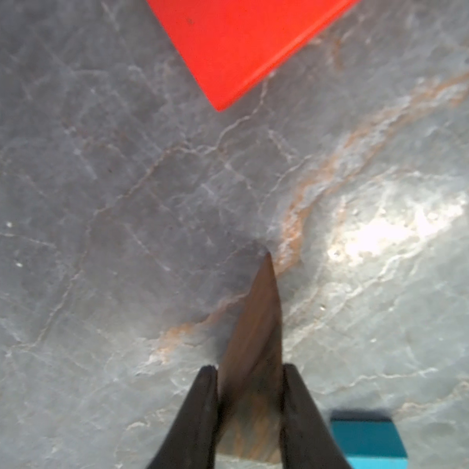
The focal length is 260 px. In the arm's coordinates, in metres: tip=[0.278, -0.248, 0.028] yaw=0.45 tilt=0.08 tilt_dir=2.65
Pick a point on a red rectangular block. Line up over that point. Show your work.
Red rectangular block: pixel (248, 40)
Going straight down, the gripper lands at: (241, 380)
Gap right in the image ≈ 0.002 m
Gap up in the image ≈ 0.096 m
Image right, in the arm's axes = (cos(yaw), sin(yaw)) = (cos(0.45), sin(0.45)) = (0.900, 0.435)
Image up, in the arm's axes = (-sin(yaw), cos(yaw)) = (-0.435, 0.900)
Move = gap right * image right + gap up * image up = 0.002 * (0.900, 0.435) + 0.096 * (-0.435, 0.900) = (-0.040, 0.087) m
New position = tip + move = (0.278, -0.248) + (-0.040, 0.087) = (0.238, -0.161) m
Distance to move = sqrt((-0.040)^2 + 0.087^2) = 0.096 m
Lined up before moving (within 0.02 m)? 0.096 >= 0.02, so no
